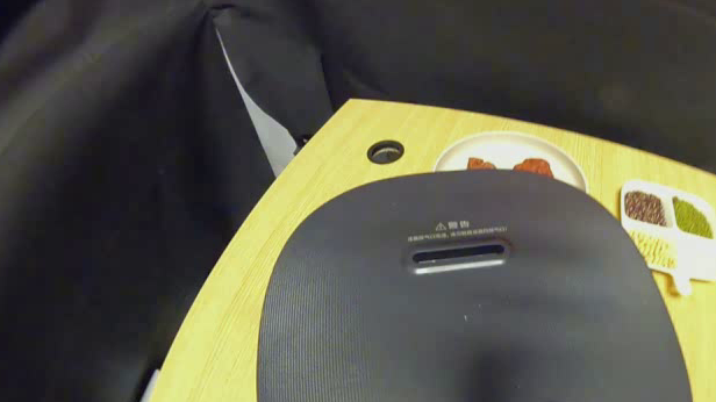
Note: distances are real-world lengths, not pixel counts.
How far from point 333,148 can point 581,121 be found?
0.40 meters

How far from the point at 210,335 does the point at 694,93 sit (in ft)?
2.40

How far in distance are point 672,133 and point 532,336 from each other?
0.51 metres

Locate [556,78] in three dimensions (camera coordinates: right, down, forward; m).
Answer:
(0.269, -0.221, 0.467)

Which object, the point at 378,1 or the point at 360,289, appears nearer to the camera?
the point at 360,289

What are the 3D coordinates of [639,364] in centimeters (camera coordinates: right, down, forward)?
(12.7, 8.3, 11.7)

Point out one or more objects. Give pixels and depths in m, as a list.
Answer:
- closed rice cooker [474, 350]: 0.145 m

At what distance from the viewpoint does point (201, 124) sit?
863 mm

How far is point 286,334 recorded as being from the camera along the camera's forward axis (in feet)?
0.56

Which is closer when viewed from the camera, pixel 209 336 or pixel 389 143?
pixel 209 336

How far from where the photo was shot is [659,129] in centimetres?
42.1

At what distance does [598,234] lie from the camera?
172 millimetres

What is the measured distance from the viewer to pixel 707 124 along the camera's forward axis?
1.172 feet

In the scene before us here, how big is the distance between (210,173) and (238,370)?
27.75 inches

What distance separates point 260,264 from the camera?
0.47 m

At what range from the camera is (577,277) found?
15.7cm

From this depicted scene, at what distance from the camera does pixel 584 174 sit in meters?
0.43

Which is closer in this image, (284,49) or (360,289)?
(360,289)
